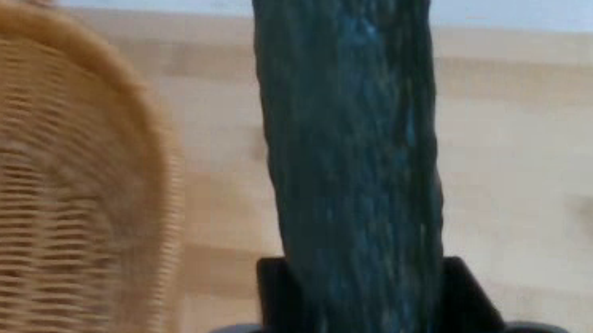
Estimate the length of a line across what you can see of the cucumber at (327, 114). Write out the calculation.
True span ≈ 2.8 cm
Opposite edges: (263, 121), (434, 105)
Span in pixels = √((434 − 263)² + (121 − 105)²) = 172 px
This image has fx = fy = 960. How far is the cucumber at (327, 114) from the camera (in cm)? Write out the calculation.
Depth = focal length × true span / span in pixels = 960 × 2.8 / 172 = 15.6 cm
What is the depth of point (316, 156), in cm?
15.3
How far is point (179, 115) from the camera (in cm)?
49.2
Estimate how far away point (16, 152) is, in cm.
49.3
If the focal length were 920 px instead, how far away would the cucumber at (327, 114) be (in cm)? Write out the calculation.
Depth = focal length × true span / span in pixels = 920 × 2.8 / 172 = 15.0 cm
